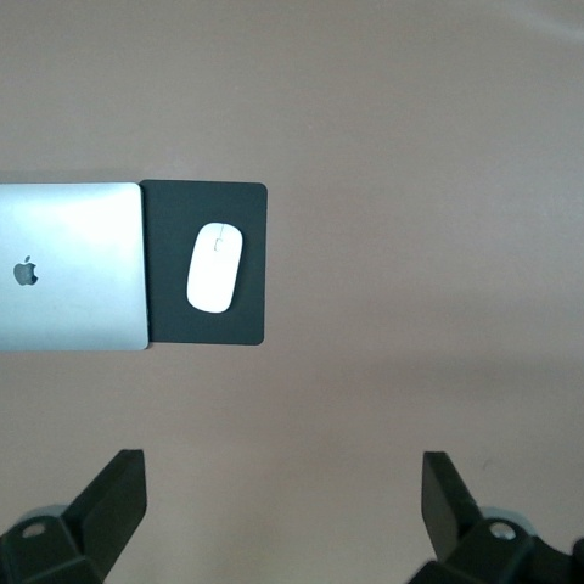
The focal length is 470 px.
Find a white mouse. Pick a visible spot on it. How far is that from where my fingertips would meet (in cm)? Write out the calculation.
Where the fingertips would meet: pixel (283, 475), depth: about 16.4 cm
White mouse: pixel (218, 242), depth: about 58.9 cm
Ahead = object depth - fingertip depth = 58.9 - 16.4 = 42.5 cm
Right of the fingertips: about -10.8 cm
Down from the fingertips: about -13.0 cm
Straight-line distance = sqrt(ahead^2 + right^2 + down^2) = sqrt(42.5^2 + (-10.8)^2 + (-13.0)^2) = 45.7 cm
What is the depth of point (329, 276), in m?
0.610
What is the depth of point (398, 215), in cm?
60.3
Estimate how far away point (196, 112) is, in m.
0.582
